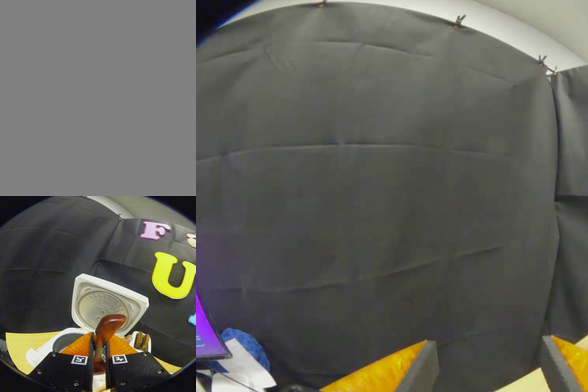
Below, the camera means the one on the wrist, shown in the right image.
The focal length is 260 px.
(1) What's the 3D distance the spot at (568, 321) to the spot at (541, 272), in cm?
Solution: Around 37.9 centimeters.
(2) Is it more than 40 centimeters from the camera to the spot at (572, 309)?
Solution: yes
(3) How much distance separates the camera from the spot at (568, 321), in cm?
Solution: 86.8 centimeters from the camera.
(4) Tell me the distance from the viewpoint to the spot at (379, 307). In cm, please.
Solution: Approximately 70.3 centimeters.
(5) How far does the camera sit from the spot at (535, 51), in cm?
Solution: Its depth is about 177.2 centimeters.
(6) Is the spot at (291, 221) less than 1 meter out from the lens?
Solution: yes
